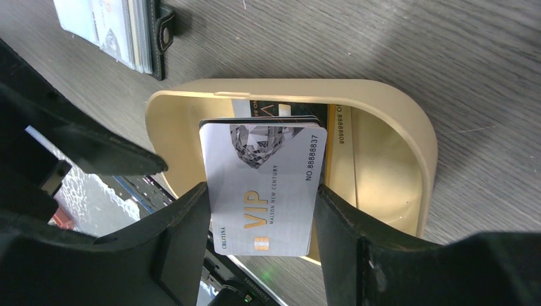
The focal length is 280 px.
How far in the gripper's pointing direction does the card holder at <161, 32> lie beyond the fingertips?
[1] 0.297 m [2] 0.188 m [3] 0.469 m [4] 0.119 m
4
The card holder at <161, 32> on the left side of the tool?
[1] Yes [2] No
1
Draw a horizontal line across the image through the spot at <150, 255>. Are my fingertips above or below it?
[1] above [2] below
1
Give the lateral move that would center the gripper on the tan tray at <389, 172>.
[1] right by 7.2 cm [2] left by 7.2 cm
1
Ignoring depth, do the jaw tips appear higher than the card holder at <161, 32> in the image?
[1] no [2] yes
1
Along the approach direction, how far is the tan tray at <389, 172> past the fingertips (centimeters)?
1.0 cm
